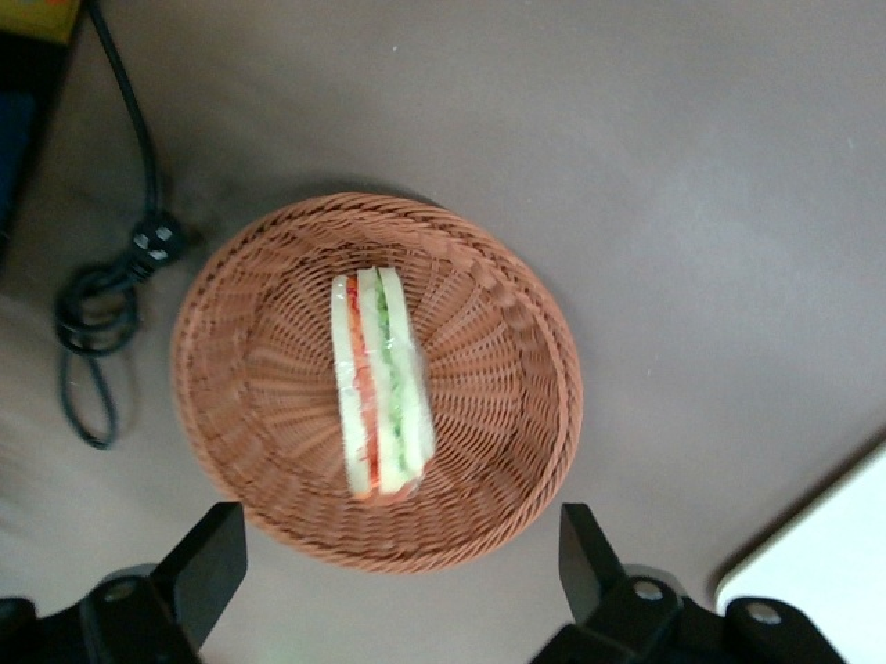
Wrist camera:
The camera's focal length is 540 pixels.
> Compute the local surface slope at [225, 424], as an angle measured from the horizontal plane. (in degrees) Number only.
57
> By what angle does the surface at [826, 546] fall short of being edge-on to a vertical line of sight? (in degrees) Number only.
87
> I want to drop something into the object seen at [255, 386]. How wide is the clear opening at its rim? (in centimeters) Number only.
27.2
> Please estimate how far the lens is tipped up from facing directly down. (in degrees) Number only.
20
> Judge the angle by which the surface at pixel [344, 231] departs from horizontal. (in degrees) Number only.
62
